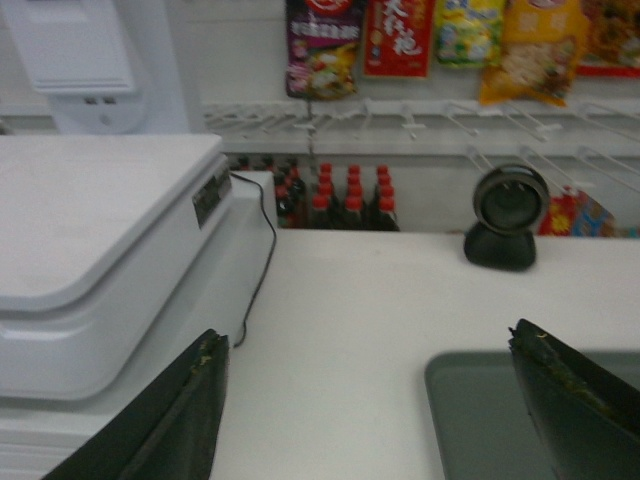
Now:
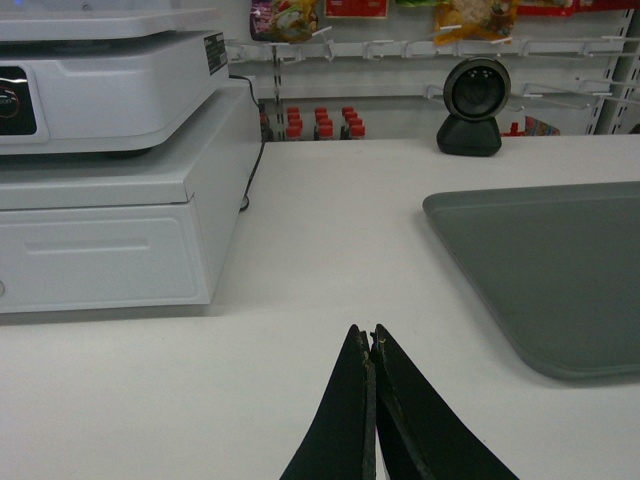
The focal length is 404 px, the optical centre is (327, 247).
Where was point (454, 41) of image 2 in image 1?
[502, 101]
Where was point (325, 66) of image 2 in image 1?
[361, 123]
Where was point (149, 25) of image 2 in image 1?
[93, 275]
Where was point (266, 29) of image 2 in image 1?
[301, 88]
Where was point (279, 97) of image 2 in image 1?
[313, 152]
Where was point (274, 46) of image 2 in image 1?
[309, 103]
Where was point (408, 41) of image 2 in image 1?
[451, 100]
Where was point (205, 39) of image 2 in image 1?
[195, 197]
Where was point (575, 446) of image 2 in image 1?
out of view
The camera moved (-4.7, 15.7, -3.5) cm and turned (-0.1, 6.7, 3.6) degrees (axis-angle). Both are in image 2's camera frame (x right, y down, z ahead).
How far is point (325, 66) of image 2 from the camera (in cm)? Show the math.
Match in image 1: (361, 123)
Lens distortion: small
Corrected for the turn = (361, 123) rotated by (0.1, -6.7, -3.6) degrees = (306, 122)
Disparity in y = 122 − 66 = 56 px
Pixels from centre = 122 − 247 = -125 px
Depth = (focal length × move down − pixels from centre × move ahead) ÷ disparity = (404 × 15.7 − (-125) × (-3.5)) ÷ 56 = (6342.8 − 437.5) ÷ 56 = 5905.3 ÷ 56 = 105.5 cm
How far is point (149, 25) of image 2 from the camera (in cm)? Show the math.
Match in image 1: (93, 275)
Lens distortion: small
Corrected for the turn = (93, 275) rotated by (0.1, -6.7, -3.6) degrees = (28, 294)
Disparity in y = 294 − 25 = 269 px
Pixels from centre = 294 − 247 = 47 px
Depth = (focal length × move down − pixels from centre × move ahead) ÷ disparity = (404 × 15.7 − 47 × (-3.5)) ÷ 269 = (6342.8 − (-164.5)) ÷ 269 = 6507.3 ÷ 269 = 24.2 cm
